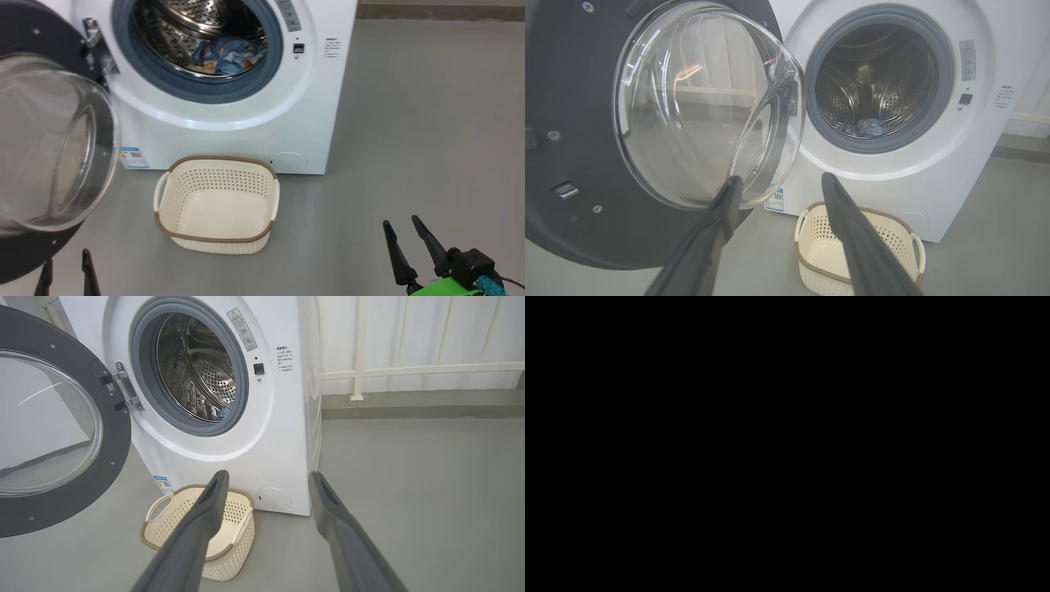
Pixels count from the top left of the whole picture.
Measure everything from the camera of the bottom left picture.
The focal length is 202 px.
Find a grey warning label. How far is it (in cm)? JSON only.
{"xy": [242, 328], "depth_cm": 39.1}
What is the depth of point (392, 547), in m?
0.489
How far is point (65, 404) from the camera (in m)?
0.431
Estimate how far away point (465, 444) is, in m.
0.790
